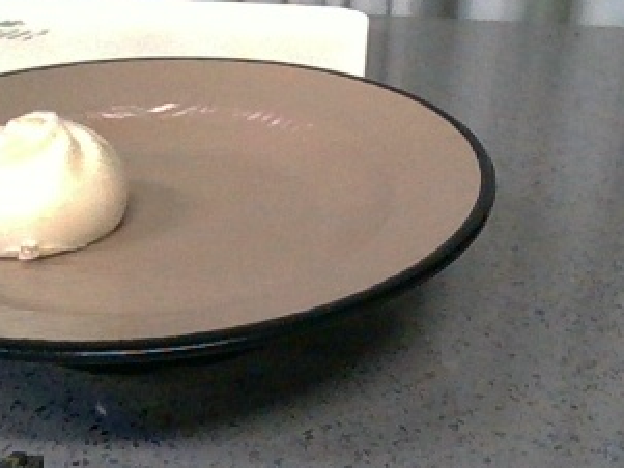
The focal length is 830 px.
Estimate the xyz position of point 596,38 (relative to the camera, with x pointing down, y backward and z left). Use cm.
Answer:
(-14.9, -64.6, -21.7)

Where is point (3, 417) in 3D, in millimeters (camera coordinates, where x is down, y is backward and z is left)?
(51, -223, 85)

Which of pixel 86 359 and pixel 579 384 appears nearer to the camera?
pixel 86 359

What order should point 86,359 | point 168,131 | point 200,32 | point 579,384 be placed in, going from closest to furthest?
point 86,359, point 579,384, point 168,131, point 200,32

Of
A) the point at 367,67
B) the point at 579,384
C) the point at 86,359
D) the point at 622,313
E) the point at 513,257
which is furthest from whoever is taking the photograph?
the point at 367,67

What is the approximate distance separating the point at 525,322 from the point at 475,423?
6.0 centimetres

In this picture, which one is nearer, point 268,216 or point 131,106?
point 268,216

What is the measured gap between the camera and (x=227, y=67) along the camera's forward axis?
0.358m

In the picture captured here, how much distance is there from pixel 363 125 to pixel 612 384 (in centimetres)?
13.4

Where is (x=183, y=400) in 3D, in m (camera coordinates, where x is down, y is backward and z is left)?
(0.048, -0.231, 0.037)

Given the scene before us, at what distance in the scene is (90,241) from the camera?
0.850 ft

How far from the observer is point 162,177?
0.313 meters

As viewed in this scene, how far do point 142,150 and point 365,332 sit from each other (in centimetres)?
12.6

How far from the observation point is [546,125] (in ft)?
1.507

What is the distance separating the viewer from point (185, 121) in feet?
1.143

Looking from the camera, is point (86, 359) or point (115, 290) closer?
point (86, 359)

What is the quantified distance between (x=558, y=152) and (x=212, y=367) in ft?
0.812

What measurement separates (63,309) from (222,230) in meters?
0.071

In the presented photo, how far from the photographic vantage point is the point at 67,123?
0.267 m

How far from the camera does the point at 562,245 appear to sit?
0.328m

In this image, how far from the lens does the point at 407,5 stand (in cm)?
70.3

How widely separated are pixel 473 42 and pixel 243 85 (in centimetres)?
31.9

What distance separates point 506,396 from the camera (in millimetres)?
238
